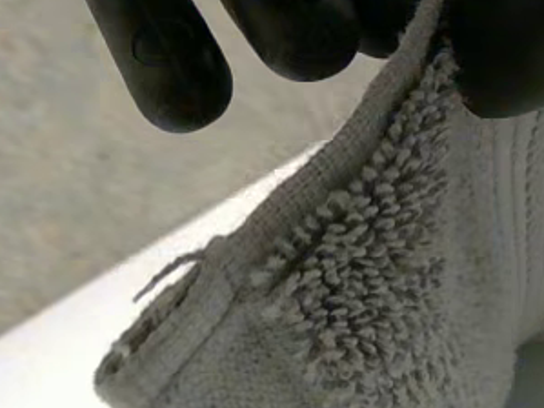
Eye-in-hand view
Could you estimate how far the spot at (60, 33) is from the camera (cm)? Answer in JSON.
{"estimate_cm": 67.5}

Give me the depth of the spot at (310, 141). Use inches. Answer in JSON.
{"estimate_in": 30.4}

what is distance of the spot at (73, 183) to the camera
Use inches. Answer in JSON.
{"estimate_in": 27.9}

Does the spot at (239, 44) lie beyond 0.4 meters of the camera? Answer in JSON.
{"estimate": true}

